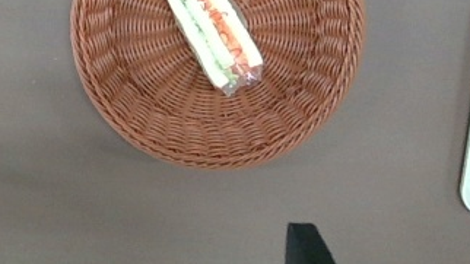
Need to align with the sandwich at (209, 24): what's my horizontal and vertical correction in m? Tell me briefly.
Just 0.055 metres right and 0.015 metres up.

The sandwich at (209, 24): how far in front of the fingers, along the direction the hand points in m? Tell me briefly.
0.374 metres from the fingertips.

